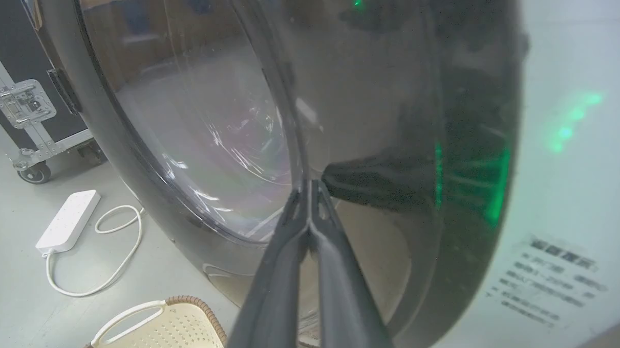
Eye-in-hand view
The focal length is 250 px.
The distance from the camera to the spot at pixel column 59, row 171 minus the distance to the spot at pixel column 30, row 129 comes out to 9.4in.
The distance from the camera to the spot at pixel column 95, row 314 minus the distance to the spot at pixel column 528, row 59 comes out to 18.4in.
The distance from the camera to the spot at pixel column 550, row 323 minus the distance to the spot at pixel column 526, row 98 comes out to 1.2in.
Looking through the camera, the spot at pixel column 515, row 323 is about 4.6in away.
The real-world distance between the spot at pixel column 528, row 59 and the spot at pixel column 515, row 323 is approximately 4.8in.
